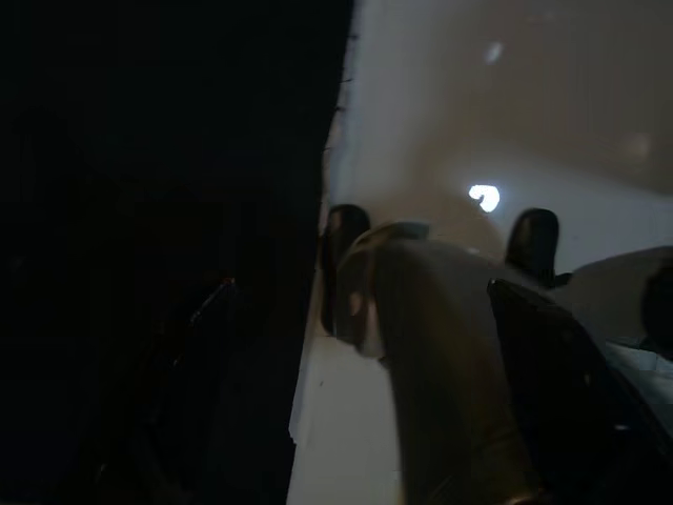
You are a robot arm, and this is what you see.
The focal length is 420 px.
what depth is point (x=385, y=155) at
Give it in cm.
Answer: 57.8
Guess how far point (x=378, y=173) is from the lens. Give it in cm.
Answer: 58.1
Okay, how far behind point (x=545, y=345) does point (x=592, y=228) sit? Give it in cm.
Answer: 53.2
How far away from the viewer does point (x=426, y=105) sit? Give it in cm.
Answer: 56.8
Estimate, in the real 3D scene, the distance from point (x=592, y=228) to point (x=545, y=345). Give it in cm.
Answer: 62.5
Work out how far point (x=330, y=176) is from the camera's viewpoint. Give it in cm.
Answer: 57.6
